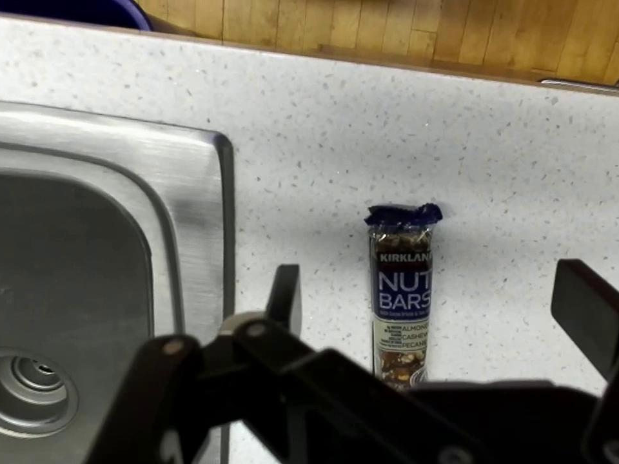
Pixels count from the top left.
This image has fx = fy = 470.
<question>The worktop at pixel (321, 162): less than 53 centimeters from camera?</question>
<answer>Yes</answer>
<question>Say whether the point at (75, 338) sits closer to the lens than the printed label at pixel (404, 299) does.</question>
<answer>No</answer>
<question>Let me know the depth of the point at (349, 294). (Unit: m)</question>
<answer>Depth: 0.288 meters.</answer>
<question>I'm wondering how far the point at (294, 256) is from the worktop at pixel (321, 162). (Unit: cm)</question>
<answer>That's roughly 5.9 centimeters.</answer>
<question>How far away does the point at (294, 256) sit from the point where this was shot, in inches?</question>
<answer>10.9 inches, roughly.</answer>
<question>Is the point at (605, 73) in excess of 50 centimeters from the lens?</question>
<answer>Yes</answer>
